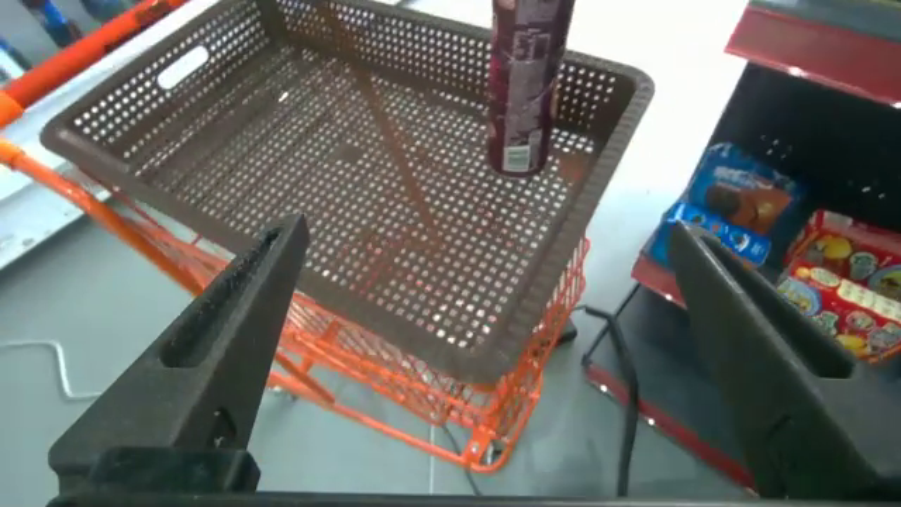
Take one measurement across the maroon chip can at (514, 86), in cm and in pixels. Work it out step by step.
Actual span ≈ 5.7 cm
Edge pixels: (489, 85), (555, 89)
Apparent span = √((555 − 489)² + (89 − 85)²) = 66 px
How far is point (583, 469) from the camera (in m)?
1.062
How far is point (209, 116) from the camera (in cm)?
57.7
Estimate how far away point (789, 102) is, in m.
0.703
